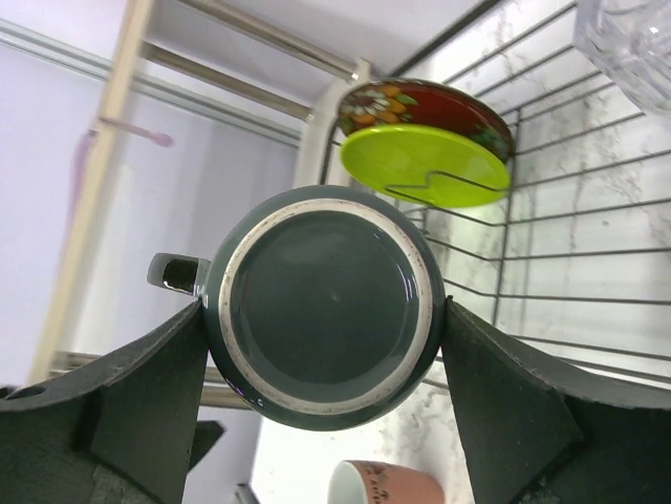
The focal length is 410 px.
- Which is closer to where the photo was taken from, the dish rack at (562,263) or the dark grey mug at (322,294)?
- The dark grey mug
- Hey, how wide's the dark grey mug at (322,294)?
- 3.1 inches
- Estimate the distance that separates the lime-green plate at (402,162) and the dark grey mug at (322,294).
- 9.5 inches
